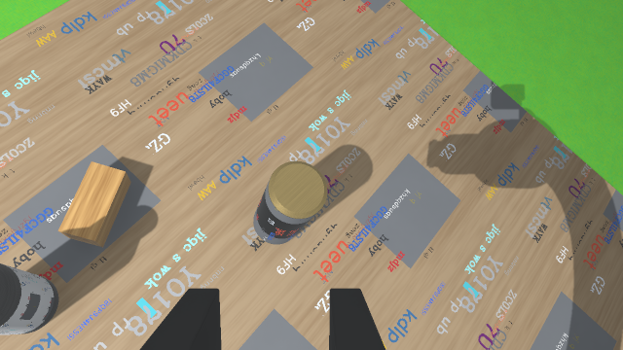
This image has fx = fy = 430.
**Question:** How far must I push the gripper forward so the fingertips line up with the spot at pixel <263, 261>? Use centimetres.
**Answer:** 34.6

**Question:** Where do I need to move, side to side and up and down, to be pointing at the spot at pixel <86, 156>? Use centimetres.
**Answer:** left: 23.8, then up: 0.2

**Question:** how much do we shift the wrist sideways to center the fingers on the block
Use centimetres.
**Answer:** left: 20.3

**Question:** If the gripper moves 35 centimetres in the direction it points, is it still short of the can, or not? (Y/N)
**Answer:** N

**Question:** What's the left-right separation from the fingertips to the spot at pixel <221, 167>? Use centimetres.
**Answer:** left: 9.5

